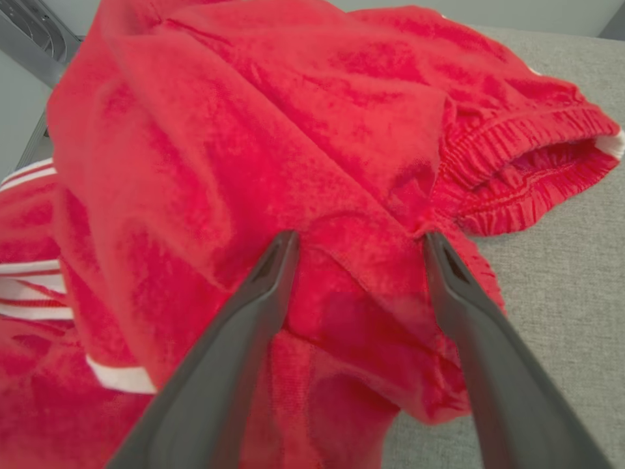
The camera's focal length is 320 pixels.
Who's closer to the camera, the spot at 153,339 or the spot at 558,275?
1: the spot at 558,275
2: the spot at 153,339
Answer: 2
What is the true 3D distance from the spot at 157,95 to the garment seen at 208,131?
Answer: 0.018 metres
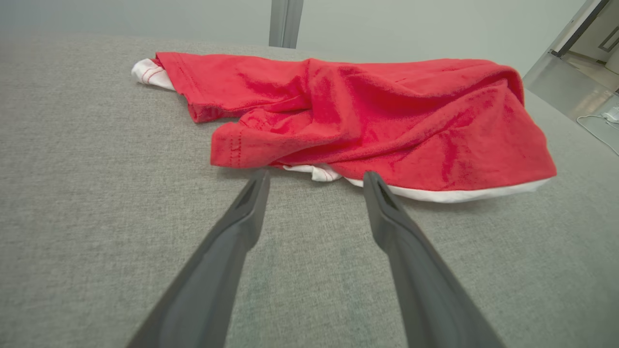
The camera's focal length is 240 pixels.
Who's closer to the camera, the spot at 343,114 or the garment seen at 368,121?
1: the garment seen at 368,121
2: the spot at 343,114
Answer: 2
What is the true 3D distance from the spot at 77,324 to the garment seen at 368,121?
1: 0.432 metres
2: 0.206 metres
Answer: 2
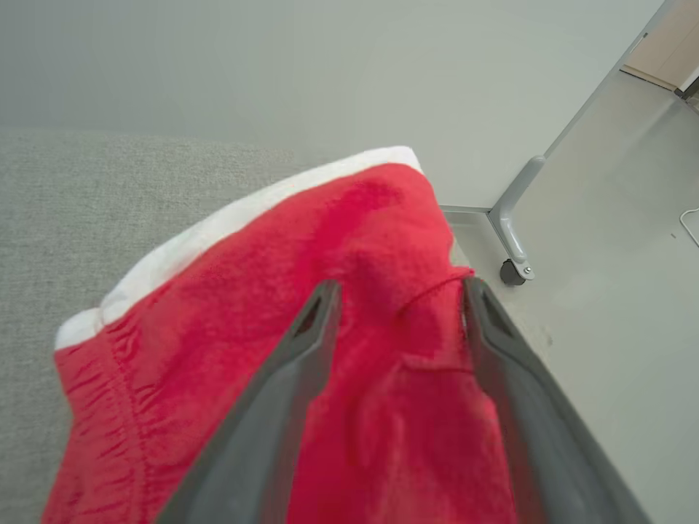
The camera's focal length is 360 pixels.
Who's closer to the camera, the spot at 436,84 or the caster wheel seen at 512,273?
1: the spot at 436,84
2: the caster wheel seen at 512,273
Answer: 1
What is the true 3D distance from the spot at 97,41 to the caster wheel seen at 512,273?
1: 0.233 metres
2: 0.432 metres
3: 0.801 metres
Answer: 3
